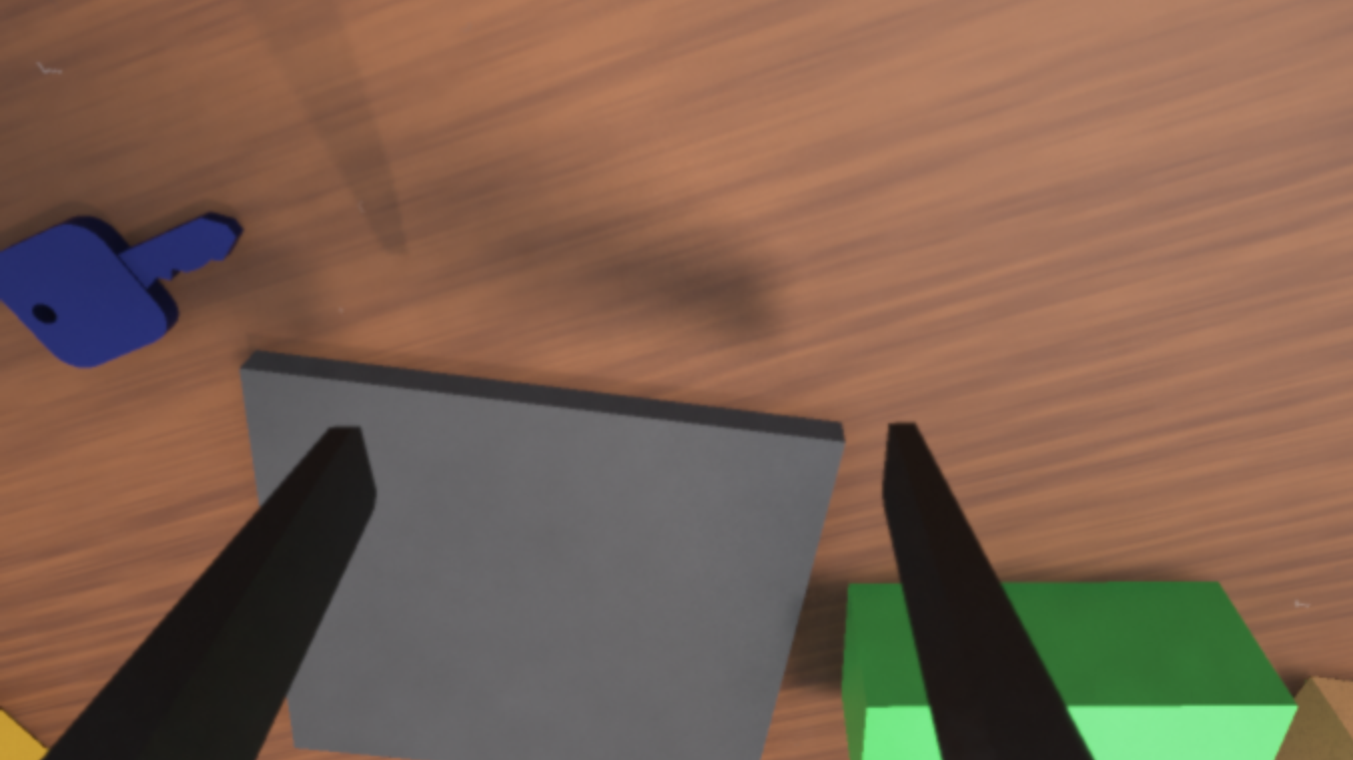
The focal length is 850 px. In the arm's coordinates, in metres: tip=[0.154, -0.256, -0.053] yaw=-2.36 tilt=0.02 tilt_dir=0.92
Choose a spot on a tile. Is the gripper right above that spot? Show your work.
Tile: pixel (552, 570)
Spot straight below the gripper: (648, 332)
Gap right in the picture ≈ -0.020 m
Gap up in the picture ≈ -0.052 m
Picture right, in the arm's axes = (cos(yaw), sin(yaw)) = (cos(-2.36), sin(-2.36)) = (-0.710, -0.704)
Picture up, in the arm's axes = (-sin(yaw), cos(yaw)) = (0.704, -0.710)
Move = gap right × picture right + gap up × picture up = -0.020 × (-0.710, -0.704) + (-0.052) × (0.704, -0.710) = (-0.022, 0.051) m
Goal = tip + move = (0.154, -0.256) + (-0.022, 0.051) = (0.132, -0.205) m
Length of the move = √((-0.022)² + 0.051²) = 0.056 m
Lined up (within 0.02 m)? 0.056 ≥ 0.02, so no
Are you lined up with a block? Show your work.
Block: pixel (1117, 672)
Spot straight below the gripper: (648, 332)
Gap right in the picture ≈ 0.086 m
Gap up in the picture ≈ -0.061 m
Picture right, in the arm's axes = (cos(yaw), sin(yaw)) = (cos(-2.36), sin(-2.36)) = (-0.710, -0.704)
Picture up, in the arm's axes = (-sin(yaw), cos(yaw)) = (0.704, -0.710)
Move = gap right × picture right + gap up × picture up = 0.086 × (-0.710, -0.704) + (-0.061) × (0.704, -0.710) = (-0.104, -0.017) m
Goal = tip + move = (0.154, -0.256) + (-0.104, -0.017) = (0.050, -0.273) m
Length of the move = √((-0.104)² + (-0.017)²) = 0.105 m
Lined up (within 0.02 m)? 0.105 ≥ 0.02, so no
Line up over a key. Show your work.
Key: pixel (105, 283)
Spot straight below the gripper: (648, 332)
Gap right in the picture ≈ -0.088 m
Gap up in the picture ≈ 0.012 m
Picture right, in the arm's axes = (cos(yaw), sin(yaw)) = (cos(-2.36), sin(-2.36)) = (-0.710, -0.704)
Picture up, in the arm's axes = (-sin(yaw), cos(yaw)) = (0.704, -0.710)
Move = gap right × picture right + gap up × picture up = -0.088 × (-0.710, -0.704) + 0.012 × (0.704, -0.710) = (0.071, 0.053) m
Goal = tip + move = (0.154, -0.256) + (0.071, 0.053) = (0.225, -0.203) m
Length of the move = √(0.071² + 0.053²) = 0.089 m
Lined up before moving (within 0.02 m)? 0.089 ≥ 0.02, so no
